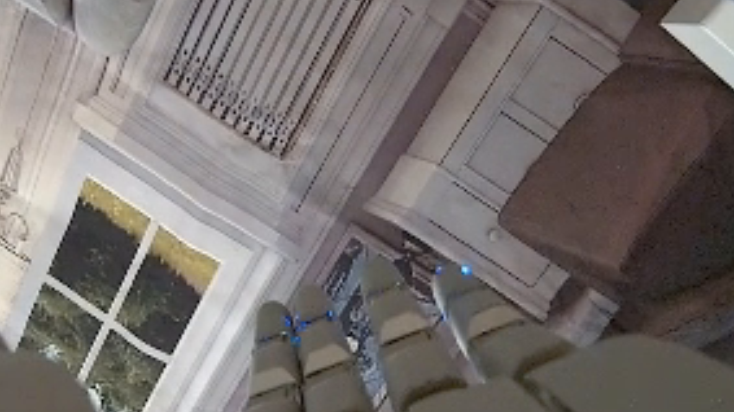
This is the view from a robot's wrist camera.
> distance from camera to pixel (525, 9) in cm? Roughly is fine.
56 cm
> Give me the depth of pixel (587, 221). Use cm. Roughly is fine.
61 cm
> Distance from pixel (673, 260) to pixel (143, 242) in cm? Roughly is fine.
53 cm
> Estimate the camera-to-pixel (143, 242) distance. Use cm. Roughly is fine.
59 cm
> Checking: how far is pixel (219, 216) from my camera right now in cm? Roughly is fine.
58 cm
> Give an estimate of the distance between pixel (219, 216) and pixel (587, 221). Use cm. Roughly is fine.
36 cm
